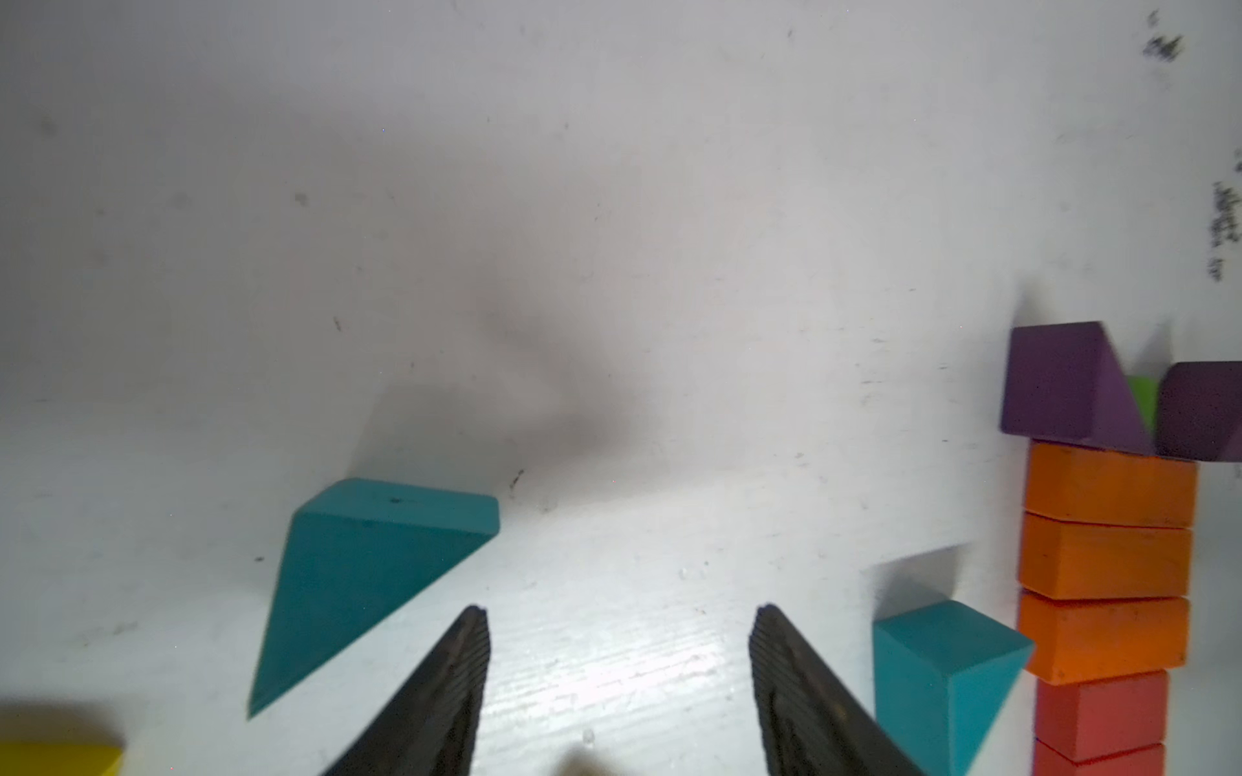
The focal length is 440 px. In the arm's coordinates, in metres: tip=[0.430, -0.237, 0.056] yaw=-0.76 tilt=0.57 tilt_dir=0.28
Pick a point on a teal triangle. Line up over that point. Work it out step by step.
Teal triangle: at (377, 540)
Spot straight below the gripper: (578, 558)
Gap right in the picture ~ -0.048 m
Gap up in the picture ~ 0.019 m
Picture right, in the arm's axes = (cos(yaw), sin(yaw)) = (cos(-0.76), sin(-0.76)) = (0.725, -0.689)
Picture up, in the arm's axes = (-sin(yaw), cos(yaw)) = (0.689, 0.725)
Move = gap right * picture right + gap up * picture up = -0.048 * (0.725, -0.689) + 0.019 * (0.689, 0.725) = (-0.022, 0.047) m
New position = tip + move = (0.430, -0.237) + (-0.022, 0.047) = (0.408, -0.190) m
Distance to move = sqrt((-0.022)**2 + 0.047**2) = 0.052 m
Lined up already (within 0.02 m)? 0.052 >= 0.02, so no
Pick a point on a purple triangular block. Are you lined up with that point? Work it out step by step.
Purple triangular block: at (1071, 402)
Spot straight below the gripper: (578, 558)
Gap right in the picture ~ 0.182 m
Gap up in the picture ~ 0.042 m
Picture right, in the arm's axes = (cos(yaw), sin(yaw)) = (cos(-0.76), sin(-0.76)) = (0.725, -0.689)
Picture up, in the arm's axes = (-sin(yaw), cos(yaw)) = (0.689, 0.725)
Move = gap right * picture right + gap up * picture up = 0.182 * (0.725, -0.689) + 0.042 * (0.689, 0.725) = (0.161, -0.095) m
New position = tip + move = (0.430, -0.237) + (0.161, -0.095) = (0.591, -0.332) m
Distance to move = sqrt(0.161**2 + (-0.095)**2) = 0.187 m
Lined up (within 0.02 m)? 0.187 >= 0.02, so no
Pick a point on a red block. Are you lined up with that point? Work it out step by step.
Red block: at (1101, 718)
Spot straight below the gripper: (578, 558)
Gap right in the picture ~ 0.221 m
Gap up in the picture ~ -0.083 m
Picture right, in the arm's axes = (cos(yaw), sin(yaw)) = (cos(-0.76), sin(-0.76)) = (0.725, -0.689)
Picture up, in the arm's axes = (-sin(yaw), cos(yaw)) = (0.689, 0.725)
Move = gap right * picture right + gap up * picture up = 0.221 * (0.725, -0.689) + (-0.083) * (0.689, 0.725) = (0.103, -0.212) m
New position = tip + move = (0.430, -0.237) + (0.103, -0.212) = (0.533, -0.449) m
Distance to move = sqrt(0.103**2 + (-0.212)**2) = 0.236 m
Lined up (within 0.02 m)? 0.236 >= 0.02, so no
